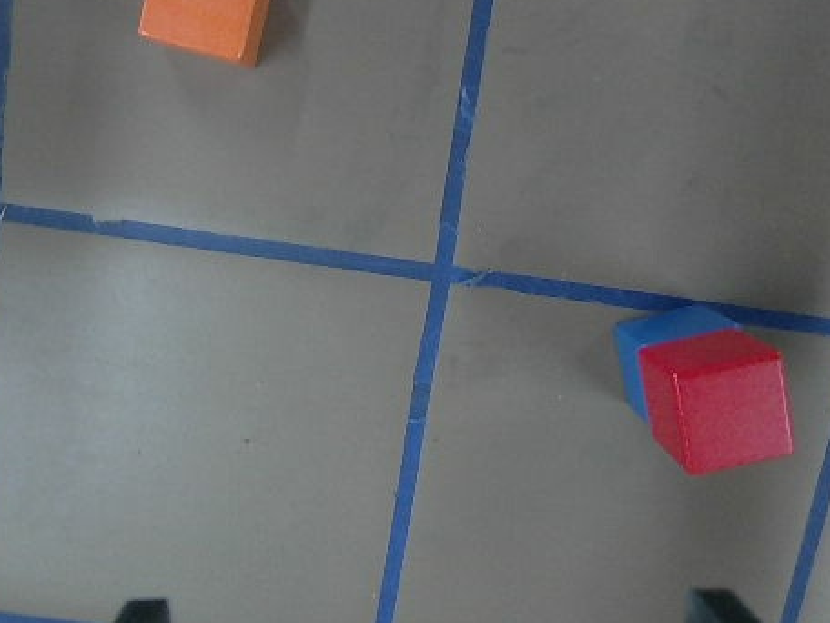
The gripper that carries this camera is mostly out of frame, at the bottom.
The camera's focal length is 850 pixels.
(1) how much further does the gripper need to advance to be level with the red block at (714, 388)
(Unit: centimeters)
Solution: The red block at (714, 388) is 21.5 cm ahead.
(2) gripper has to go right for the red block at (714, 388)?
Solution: Yes
